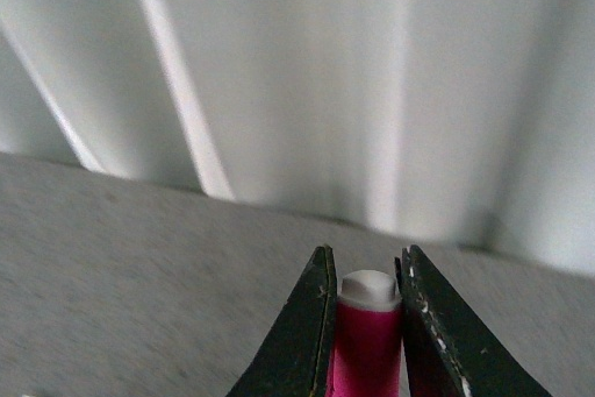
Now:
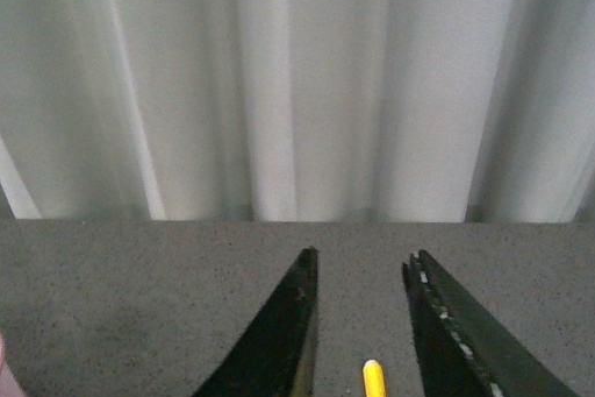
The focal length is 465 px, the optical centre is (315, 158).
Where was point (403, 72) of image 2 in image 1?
out of view
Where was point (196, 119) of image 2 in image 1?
[467, 50]
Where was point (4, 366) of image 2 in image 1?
out of view
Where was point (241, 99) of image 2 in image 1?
[557, 19]
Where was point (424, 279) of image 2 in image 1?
on the gripper
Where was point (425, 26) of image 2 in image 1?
out of view
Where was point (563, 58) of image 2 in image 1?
out of view
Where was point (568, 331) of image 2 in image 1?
out of view
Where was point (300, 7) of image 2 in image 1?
out of view
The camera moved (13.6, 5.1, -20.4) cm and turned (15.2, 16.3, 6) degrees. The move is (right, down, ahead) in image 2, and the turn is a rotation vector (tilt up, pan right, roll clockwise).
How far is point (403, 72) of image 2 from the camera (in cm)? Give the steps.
Same point in image 1: out of view, so can't triangulate
Estimated depth ≈ 47.9 cm
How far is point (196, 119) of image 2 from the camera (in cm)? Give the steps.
Same point in image 1: (467, 50)
Lens distortion: small
Corrected for the turn = (467, 50) rotated by (-15.2, -16.3, -6) degrees = (322, 170)
Parallax in x = 322 − 196 = 126 px
Pixels from centre = 322 − 315 = 7 px
Depth = (focal length × move right − pixels from centre × move ahead) ÷ parallax = (465 × 13.6 − 7 × (-20.4)) ÷ 126 = (6324 − (-142.8)) ÷ 126 = 6466.8 ÷ 126 = 51.3 cm
